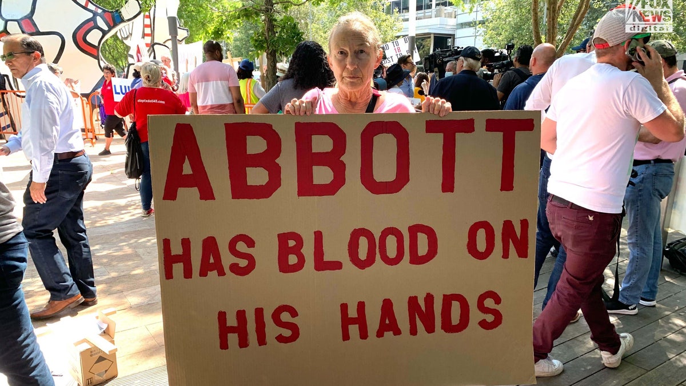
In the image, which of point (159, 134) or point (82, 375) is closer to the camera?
point (159, 134)

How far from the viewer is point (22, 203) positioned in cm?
670

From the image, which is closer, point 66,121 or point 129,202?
point 66,121

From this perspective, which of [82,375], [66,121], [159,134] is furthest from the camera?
[66,121]

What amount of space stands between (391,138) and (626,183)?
1.38m

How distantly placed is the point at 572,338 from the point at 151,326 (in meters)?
2.74

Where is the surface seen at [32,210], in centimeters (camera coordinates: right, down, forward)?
(-203, 11, 335)

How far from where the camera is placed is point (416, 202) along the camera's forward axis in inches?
68.8

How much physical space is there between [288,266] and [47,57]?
55.2ft

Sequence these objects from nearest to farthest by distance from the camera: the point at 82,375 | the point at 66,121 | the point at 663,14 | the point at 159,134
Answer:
the point at 159,134 → the point at 82,375 → the point at 66,121 → the point at 663,14

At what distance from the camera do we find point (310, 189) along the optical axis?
1695mm

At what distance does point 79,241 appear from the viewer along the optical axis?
3.70m

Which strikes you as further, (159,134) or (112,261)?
(112,261)

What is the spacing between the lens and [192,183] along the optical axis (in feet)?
5.35

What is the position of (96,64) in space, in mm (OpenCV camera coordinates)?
(-8007, -4166, 16656)

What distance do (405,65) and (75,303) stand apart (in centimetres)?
637

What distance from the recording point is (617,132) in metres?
2.34

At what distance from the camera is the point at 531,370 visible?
1.90 meters

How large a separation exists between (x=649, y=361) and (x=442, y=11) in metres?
58.6

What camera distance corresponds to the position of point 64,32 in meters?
15.7

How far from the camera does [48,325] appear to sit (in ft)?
10.1

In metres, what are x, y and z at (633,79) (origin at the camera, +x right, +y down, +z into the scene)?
(1.29, -0.50, 2.27)

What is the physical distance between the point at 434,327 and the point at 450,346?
0.10 meters
